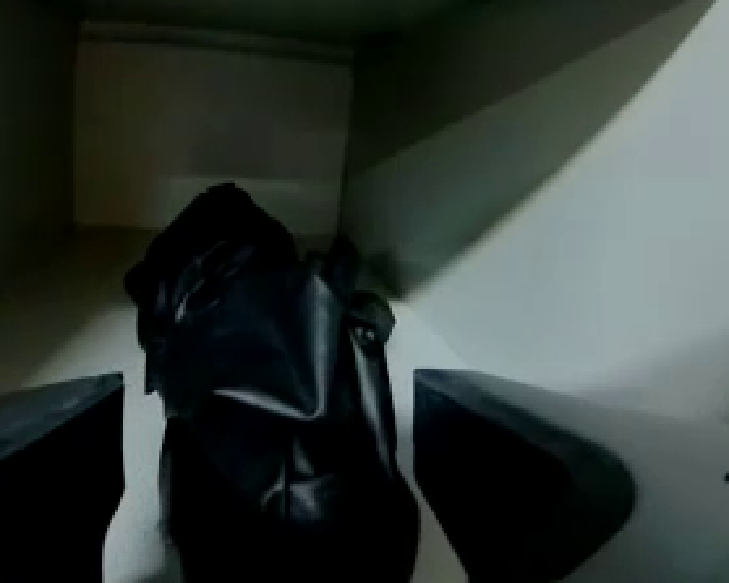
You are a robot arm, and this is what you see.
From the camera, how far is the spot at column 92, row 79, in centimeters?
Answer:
roughly 26.2 cm
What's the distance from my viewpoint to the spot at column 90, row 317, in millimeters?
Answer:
roughly 205 mm
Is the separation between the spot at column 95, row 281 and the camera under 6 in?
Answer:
no
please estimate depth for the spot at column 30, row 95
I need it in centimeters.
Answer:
roughly 18.4 cm
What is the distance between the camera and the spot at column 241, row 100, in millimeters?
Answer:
roughly 322 mm
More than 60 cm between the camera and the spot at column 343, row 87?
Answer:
no
